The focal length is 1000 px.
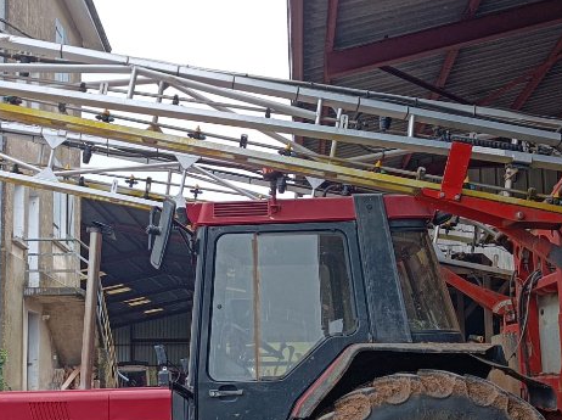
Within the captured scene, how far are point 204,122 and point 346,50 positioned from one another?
16.4ft

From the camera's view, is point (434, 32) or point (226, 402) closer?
point (226, 402)

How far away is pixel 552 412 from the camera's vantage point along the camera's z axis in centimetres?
548

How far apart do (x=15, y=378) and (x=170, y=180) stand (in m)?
9.68

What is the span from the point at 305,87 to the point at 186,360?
178 cm

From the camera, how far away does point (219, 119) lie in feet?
18.8

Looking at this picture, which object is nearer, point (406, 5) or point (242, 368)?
point (242, 368)

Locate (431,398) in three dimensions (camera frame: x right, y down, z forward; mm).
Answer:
(720, 902, 4713)

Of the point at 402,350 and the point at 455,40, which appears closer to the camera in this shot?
the point at 402,350

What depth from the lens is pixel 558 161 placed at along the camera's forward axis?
231 inches

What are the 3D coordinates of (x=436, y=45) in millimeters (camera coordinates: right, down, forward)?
(1593, -1675, 10366)

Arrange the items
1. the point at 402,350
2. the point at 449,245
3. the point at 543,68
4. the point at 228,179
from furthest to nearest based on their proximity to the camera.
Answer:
the point at 543,68 → the point at 449,245 → the point at 228,179 → the point at 402,350

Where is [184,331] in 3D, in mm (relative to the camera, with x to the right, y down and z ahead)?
(-3054, 3849, 31420)

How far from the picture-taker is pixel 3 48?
5877 millimetres

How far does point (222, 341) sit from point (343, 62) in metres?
5.89

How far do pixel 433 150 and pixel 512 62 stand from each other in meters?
7.41

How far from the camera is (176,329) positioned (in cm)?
3213

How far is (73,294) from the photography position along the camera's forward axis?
16635 millimetres

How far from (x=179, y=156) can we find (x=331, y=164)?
4.08 feet

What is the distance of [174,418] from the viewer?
5175 mm

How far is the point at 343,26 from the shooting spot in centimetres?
1021

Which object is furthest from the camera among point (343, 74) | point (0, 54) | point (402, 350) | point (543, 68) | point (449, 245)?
point (543, 68)

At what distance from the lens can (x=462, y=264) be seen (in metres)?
8.60
